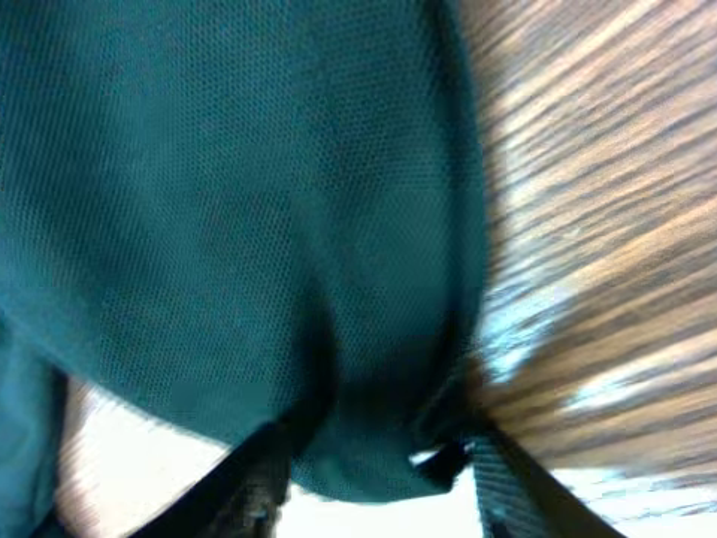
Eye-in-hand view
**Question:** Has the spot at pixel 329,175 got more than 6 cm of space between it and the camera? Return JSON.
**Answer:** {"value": true}

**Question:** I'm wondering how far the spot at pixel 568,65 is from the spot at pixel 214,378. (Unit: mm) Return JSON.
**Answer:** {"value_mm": 94}

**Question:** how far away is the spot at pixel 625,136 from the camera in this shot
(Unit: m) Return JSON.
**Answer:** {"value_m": 0.064}

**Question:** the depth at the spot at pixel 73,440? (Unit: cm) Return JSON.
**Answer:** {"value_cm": 19.3}

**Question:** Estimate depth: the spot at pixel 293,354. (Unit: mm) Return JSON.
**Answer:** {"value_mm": 100}

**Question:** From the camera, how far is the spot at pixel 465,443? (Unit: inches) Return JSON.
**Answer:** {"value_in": 3.8}

